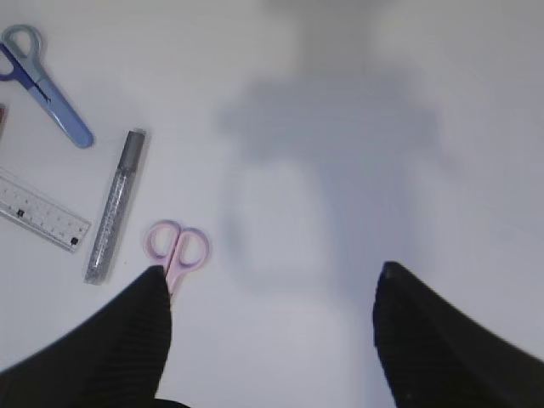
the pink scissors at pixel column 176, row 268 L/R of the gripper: left
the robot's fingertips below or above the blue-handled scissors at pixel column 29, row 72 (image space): below
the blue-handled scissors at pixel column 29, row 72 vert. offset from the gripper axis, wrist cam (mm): up 16
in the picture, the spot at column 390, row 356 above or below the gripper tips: below
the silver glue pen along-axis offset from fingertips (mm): 216
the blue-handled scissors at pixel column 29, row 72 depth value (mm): 352
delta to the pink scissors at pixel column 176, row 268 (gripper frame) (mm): left 73, down 127, forward 185
